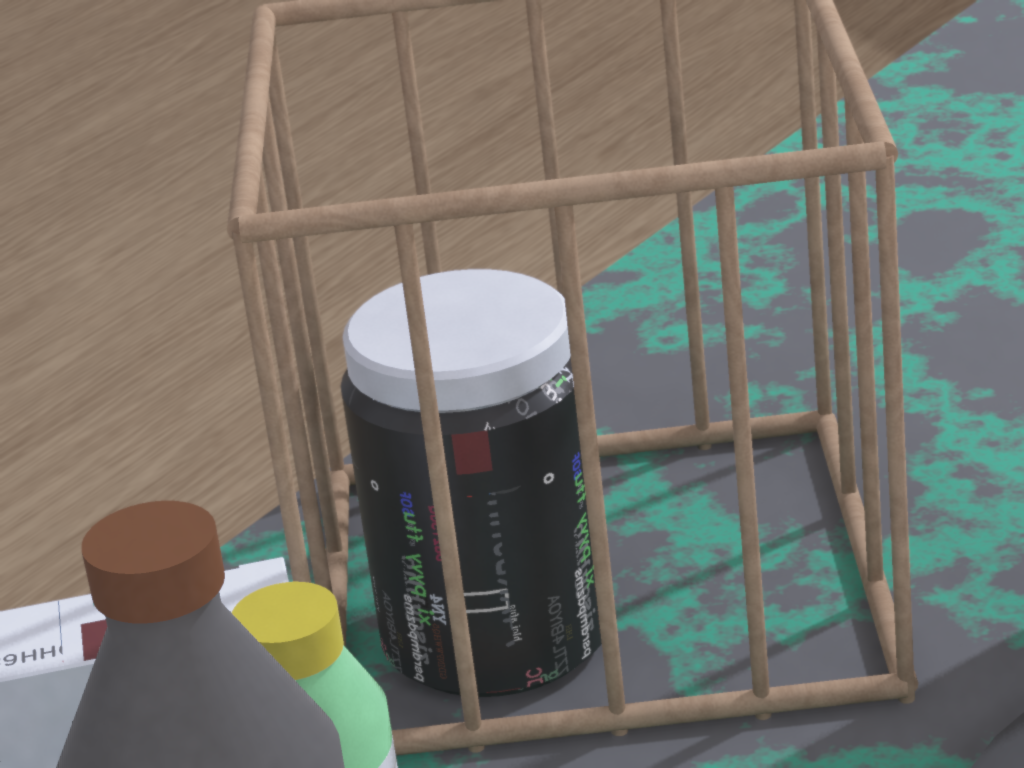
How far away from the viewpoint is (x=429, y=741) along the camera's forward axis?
84.5 centimetres

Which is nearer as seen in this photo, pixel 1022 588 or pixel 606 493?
pixel 1022 588

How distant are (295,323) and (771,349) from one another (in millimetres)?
244

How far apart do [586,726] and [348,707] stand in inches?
5.53

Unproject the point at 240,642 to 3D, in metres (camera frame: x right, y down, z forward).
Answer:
(-0.061, 0.058, 0.588)

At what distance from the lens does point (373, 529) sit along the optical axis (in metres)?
0.86

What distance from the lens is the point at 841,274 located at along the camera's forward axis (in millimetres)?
903

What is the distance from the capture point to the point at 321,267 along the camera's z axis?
3.27 metres

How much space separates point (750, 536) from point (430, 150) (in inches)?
108.99

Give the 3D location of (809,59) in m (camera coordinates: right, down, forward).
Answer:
(0.106, -0.115, 0.927)

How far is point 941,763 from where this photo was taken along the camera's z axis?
818 mm

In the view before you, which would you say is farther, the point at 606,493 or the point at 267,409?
the point at 606,493

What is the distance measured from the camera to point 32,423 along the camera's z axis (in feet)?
9.81

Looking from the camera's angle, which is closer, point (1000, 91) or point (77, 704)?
point (77, 704)

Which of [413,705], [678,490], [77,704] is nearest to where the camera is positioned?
[77,704]

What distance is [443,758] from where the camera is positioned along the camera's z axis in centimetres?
84.8

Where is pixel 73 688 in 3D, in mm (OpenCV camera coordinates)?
(-127, 89, 758)

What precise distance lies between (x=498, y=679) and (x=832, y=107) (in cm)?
22.1

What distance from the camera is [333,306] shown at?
316.9 cm

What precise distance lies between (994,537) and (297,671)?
314mm

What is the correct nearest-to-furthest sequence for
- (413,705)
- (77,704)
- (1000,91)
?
(77,704) → (413,705) → (1000,91)

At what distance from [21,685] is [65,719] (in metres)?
0.02

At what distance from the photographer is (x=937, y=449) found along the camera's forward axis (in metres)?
0.98
